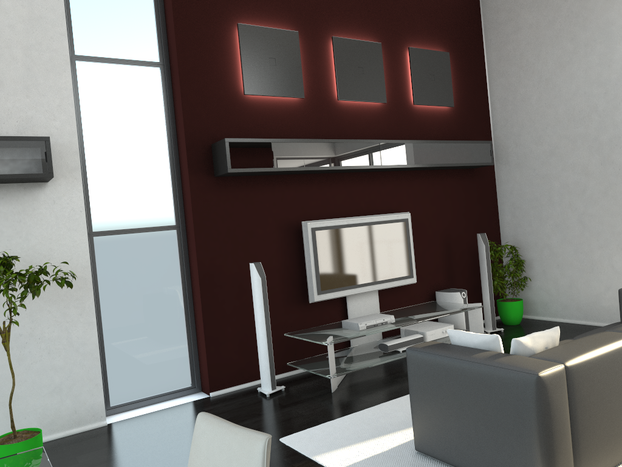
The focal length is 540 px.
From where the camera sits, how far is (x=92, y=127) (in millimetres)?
4611

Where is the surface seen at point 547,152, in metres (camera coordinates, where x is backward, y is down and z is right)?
(-6.51, -0.97, 2.86)

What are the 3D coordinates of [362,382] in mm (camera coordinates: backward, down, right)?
(-4844, 1341, 462)

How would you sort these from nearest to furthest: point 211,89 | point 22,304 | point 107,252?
point 22,304, point 107,252, point 211,89

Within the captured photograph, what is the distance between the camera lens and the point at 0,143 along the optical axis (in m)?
3.78

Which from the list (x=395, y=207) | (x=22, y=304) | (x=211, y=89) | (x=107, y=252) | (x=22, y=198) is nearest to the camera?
(x=22, y=304)

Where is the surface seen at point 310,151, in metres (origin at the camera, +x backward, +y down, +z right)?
(-5.21, -0.80, -0.01)

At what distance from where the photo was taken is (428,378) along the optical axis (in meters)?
3.10

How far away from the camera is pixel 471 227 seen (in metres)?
6.86

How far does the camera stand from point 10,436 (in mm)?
3507

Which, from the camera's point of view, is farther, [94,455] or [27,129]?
[27,129]

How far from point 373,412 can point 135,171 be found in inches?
113

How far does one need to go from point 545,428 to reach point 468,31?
574cm

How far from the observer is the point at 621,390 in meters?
2.90

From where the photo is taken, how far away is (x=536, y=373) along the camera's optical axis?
2556 mm

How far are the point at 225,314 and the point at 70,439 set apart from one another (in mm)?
1591

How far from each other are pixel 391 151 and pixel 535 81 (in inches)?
88.6

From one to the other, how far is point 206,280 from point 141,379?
3.36 ft

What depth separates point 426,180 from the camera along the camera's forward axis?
6.46 m

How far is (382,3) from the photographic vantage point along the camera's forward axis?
6.18m

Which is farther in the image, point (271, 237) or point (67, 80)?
point (271, 237)

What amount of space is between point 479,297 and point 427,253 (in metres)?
1.07
